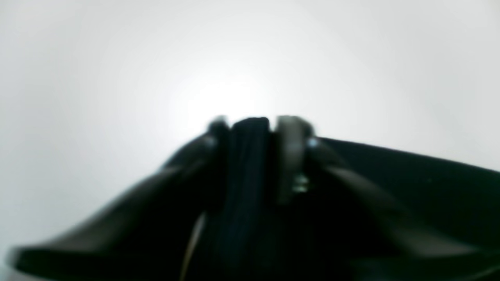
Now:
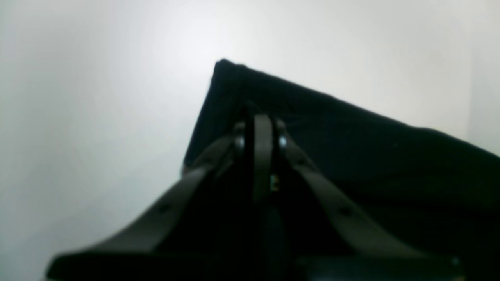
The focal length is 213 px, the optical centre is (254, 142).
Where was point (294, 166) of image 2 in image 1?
on the gripper
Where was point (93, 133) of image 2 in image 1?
out of view
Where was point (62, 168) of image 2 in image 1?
out of view
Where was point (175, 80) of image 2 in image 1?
out of view
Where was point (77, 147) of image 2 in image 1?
out of view
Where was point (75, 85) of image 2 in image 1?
out of view
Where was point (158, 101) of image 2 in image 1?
out of view
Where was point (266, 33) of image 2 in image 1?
out of view
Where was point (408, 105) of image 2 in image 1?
out of view
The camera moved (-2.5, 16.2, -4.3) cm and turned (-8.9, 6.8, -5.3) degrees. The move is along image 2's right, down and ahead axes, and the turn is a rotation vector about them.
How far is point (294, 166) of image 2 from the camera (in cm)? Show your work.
In image 1: it moves with the camera, so can't triangulate
Depth by eye ≈ 8.8 cm
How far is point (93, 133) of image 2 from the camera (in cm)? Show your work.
In image 1: out of view, so can't triangulate
Depth by eye ≈ 11.9 cm
